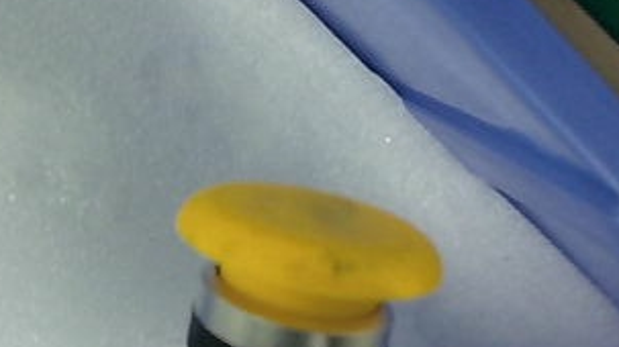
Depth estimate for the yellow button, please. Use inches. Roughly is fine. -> 5
